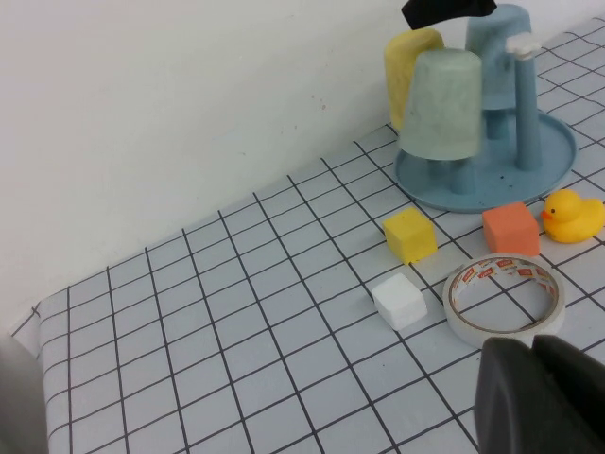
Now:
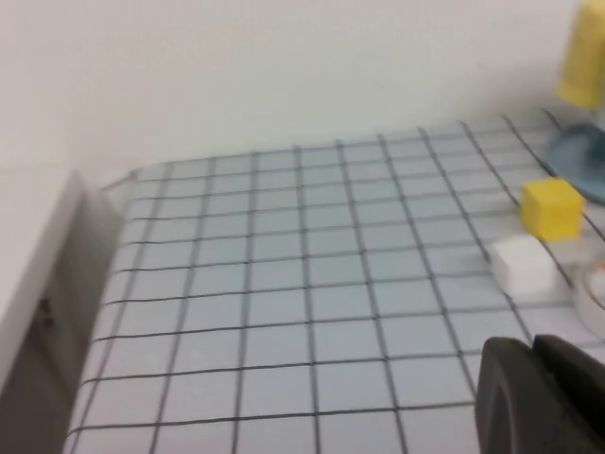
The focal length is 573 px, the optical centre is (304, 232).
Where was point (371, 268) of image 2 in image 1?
[281, 342]
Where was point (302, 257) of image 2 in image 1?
[221, 351]
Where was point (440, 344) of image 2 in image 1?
[355, 399]
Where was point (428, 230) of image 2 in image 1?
[319, 284]
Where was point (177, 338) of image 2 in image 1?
out of view
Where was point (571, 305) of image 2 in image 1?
[445, 320]
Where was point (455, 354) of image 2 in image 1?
[368, 404]
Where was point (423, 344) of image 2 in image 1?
[342, 405]
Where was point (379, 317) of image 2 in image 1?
[300, 390]
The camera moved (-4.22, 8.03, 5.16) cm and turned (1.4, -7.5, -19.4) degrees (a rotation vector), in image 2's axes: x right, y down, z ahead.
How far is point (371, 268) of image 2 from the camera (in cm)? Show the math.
In image 1: (281, 342)
Lens distortion: small
Corrected for the turn = (281, 342) rotated by (-1.4, 7.5, 19.4) degrees = (317, 355)
Parallax in y = 355 - 268 = 87 px
Pixels from centre = 355 - 232 = 123 px
Depth = (focal length × move down - pixels from centre × move ahead) / parallax = (573 × 8.03 - 123 × 5.16) / 87 = (4601.19 - 634.68) / 87 = 3966.51 / 87 = 45.6 cm
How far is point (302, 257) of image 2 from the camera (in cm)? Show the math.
In image 1: (221, 351)
Lens distortion: small
Corrected for the turn = (221, 351) rotated by (-1.4, 7.5, 19.4) degrees = (258, 342)
Parallax in y = 342 - 257 = 85 px
Pixels from centre = 342 - 232 = 110 px
Depth = (focal length × move down - pixels from centre × move ahead) / parallax = (573 × 8.03 - 110 × 5.16) / 85 = (4601.19 - 567.6) / 85 = 4033.59 / 85 = 47.5 cm
